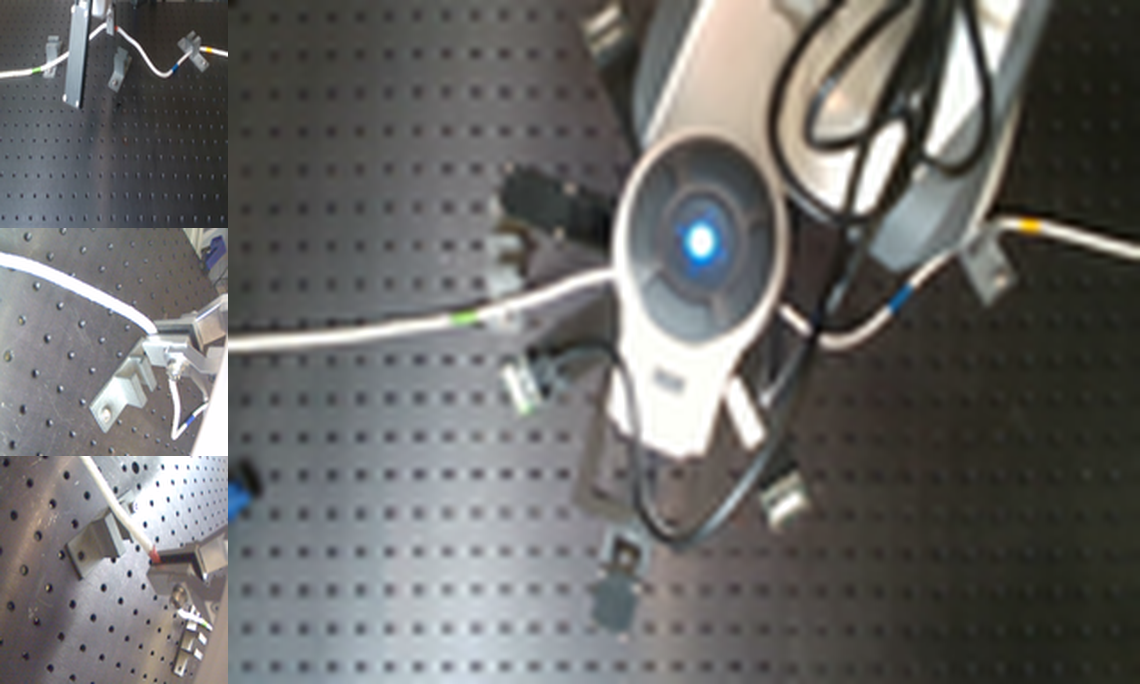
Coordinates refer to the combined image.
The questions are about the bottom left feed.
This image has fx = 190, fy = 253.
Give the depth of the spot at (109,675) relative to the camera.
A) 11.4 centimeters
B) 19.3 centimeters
B
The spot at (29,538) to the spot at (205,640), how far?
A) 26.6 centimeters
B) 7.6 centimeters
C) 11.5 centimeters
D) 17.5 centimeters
A
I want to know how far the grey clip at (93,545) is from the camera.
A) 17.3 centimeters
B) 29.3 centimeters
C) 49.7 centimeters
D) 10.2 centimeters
A
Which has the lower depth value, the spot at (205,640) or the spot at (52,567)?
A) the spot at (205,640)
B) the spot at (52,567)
B
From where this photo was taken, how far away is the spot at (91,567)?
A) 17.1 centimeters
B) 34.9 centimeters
A
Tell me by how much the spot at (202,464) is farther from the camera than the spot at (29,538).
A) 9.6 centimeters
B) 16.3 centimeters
B
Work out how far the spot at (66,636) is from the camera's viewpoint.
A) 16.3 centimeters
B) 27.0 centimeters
A
